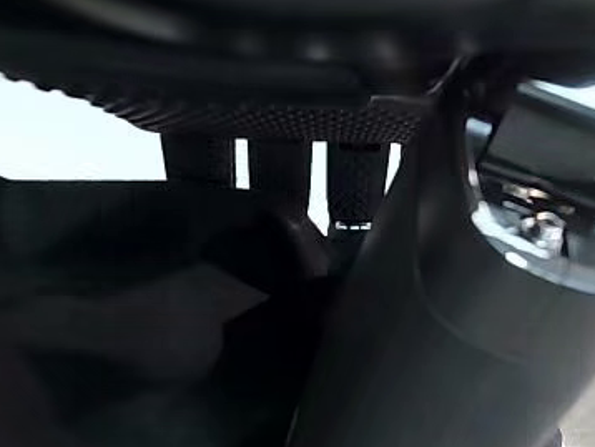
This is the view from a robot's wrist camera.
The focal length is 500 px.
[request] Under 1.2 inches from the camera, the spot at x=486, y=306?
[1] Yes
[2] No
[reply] 2
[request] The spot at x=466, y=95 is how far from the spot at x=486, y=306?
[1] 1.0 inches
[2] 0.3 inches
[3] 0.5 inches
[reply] 1
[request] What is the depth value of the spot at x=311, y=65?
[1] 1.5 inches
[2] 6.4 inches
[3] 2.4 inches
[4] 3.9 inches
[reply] 3
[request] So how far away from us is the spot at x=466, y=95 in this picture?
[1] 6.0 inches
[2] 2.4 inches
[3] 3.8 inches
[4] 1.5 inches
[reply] 2
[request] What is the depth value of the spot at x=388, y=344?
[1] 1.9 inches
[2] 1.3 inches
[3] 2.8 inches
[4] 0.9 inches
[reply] 3
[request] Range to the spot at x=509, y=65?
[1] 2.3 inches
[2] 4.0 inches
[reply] 1
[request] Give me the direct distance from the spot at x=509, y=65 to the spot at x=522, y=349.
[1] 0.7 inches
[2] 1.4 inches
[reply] 2
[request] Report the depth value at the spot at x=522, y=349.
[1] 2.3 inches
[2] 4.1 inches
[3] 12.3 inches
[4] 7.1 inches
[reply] 1
